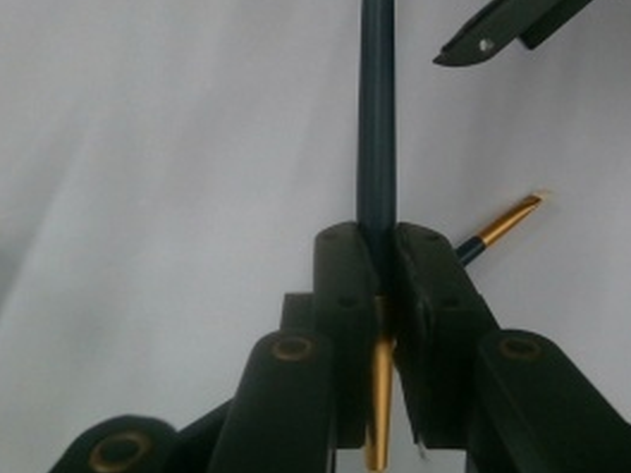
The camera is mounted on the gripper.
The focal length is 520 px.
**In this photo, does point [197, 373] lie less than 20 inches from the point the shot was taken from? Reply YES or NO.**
YES.

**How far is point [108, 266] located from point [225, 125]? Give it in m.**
They're about 0.071 meters apart.

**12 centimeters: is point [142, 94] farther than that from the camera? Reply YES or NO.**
YES.

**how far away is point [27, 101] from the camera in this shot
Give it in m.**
It's 0.200 meters away.

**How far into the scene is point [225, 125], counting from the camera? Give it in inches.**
Somewhere near 8.3 inches.

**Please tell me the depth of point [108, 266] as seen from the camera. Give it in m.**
The depth is 0.190 meters.

